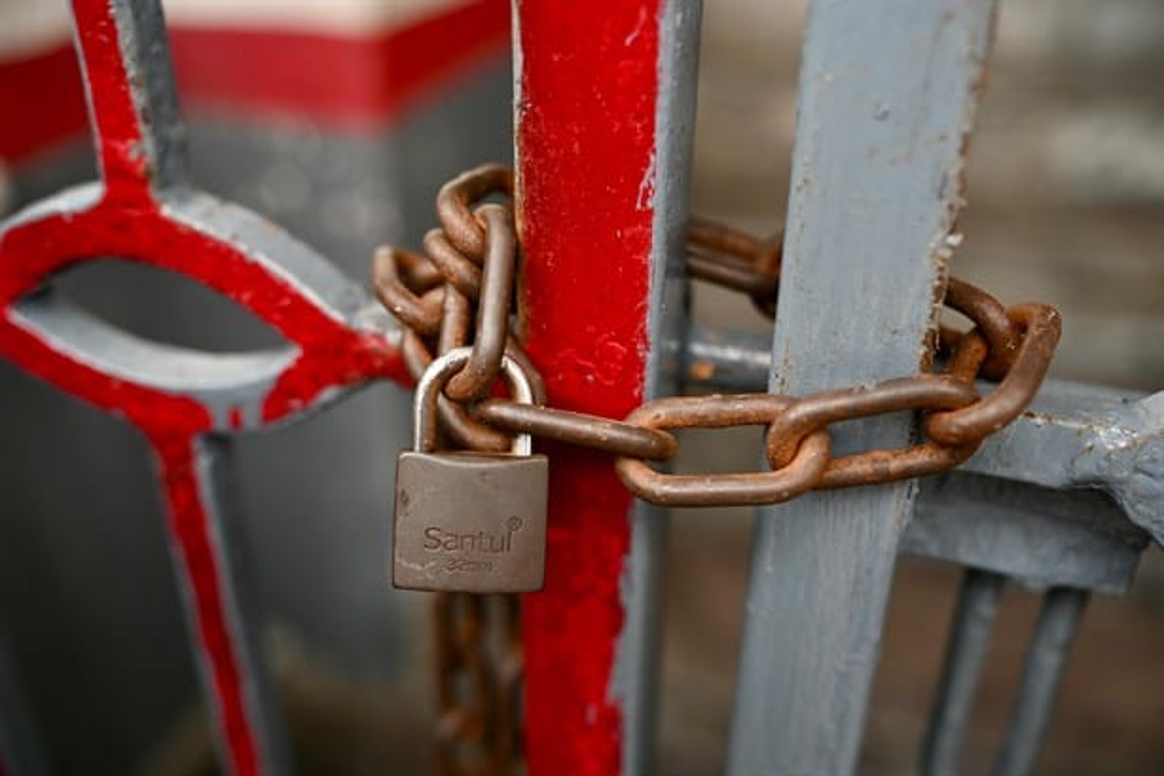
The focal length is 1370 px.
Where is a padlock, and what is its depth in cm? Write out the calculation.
Pixel: (469, 503)
Edge pixels: (459, 348), (474, 591)
Span in pixels = sqrt((474 - 459)^2 + (591 - 348)^2) = 243 px
Real span: about 5.2 cm
Depth = focal length * real span / span in pixels = 1370 * 5.2 / 243 = 29.3 cm
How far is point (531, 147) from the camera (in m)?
0.289
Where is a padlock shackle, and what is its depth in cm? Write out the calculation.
Pixel: (438, 384)
Edge pixels: (414, 403), (531, 388)
Span in pixels = sqrt((531 - 414)^2 + (403 - 388)^2) = 118 px
Real span: about 2.5 cm
Depth = focal length * real span / span in pixels = 1370 * 2.5 / 118 = 29.0 cm
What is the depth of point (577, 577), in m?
0.335
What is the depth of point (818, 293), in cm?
28.5
